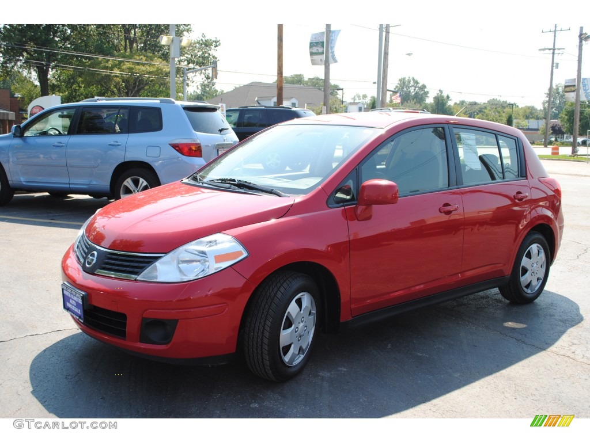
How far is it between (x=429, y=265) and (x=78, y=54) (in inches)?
1846

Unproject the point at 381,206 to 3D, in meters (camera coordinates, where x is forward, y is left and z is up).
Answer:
(3.97, -0.61, 0.10)

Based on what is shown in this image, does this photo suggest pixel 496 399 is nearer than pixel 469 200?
Yes

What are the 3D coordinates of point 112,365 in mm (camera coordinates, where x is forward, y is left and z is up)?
(3746, 1214, -964)

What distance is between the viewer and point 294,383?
11.8 feet

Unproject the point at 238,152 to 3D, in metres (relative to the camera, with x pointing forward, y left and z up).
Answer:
(4.83, 0.48, 0.59)

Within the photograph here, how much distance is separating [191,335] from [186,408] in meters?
0.44

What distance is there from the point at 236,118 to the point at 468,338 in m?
14.3

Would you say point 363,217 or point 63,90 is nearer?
point 363,217

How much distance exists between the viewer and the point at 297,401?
3350 millimetres

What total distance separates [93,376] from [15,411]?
21.0 inches

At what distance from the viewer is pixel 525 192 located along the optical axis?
5.11 m

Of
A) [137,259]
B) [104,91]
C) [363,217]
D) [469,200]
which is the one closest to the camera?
[137,259]

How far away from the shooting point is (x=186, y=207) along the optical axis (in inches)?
145

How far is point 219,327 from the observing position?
320 cm

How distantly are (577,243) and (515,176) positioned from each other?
12.4ft

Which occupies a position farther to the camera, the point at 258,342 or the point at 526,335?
the point at 526,335

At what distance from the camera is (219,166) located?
4734 millimetres

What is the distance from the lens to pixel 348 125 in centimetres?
444

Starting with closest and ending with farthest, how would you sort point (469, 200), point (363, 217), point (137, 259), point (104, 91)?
1. point (137, 259)
2. point (363, 217)
3. point (469, 200)
4. point (104, 91)

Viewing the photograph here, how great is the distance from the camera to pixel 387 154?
13.7 ft

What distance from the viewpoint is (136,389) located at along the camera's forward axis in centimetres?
344

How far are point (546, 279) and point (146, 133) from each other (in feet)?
20.4
